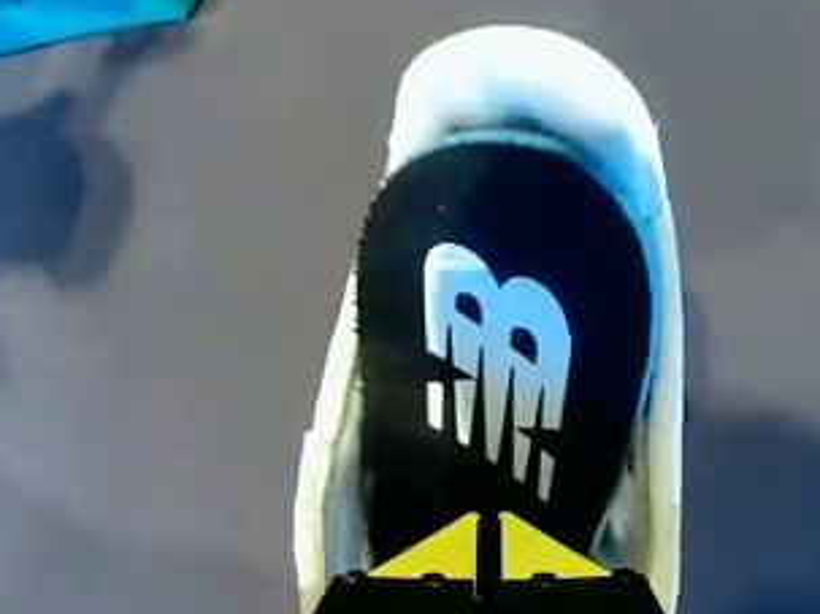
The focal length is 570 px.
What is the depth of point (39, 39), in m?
0.22
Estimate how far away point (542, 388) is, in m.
0.10
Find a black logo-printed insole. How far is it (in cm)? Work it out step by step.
Position in the image: (504, 290)
Endpoints: (358, 352), (650, 352)
Apparent size = 650 - 358 = 292 px
True size ≈ 5.6 cm
Depth = focal length × true size / apparent size = 570 × 5.6 / 292 = 10.9 cm
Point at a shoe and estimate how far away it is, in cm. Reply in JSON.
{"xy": [504, 347], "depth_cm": 10.4}
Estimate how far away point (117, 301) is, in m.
0.21
